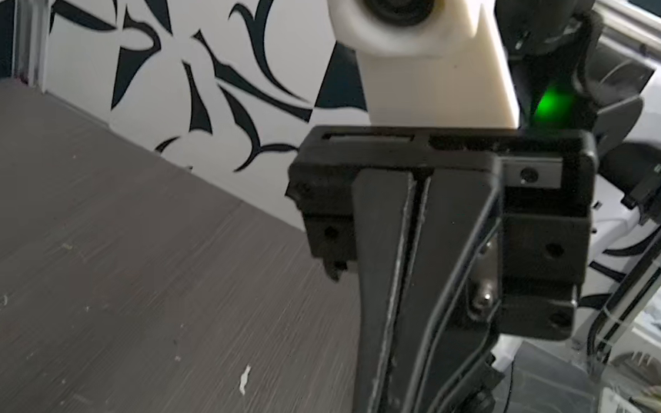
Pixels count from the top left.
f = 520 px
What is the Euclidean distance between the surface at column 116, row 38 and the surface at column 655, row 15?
approximately 0.783 meters

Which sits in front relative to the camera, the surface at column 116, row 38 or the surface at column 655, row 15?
the surface at column 655, row 15

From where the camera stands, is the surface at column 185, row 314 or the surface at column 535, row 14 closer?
the surface at column 535, row 14

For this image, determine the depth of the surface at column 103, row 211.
approximately 0.701 meters

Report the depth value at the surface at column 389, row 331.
approximately 0.133 meters

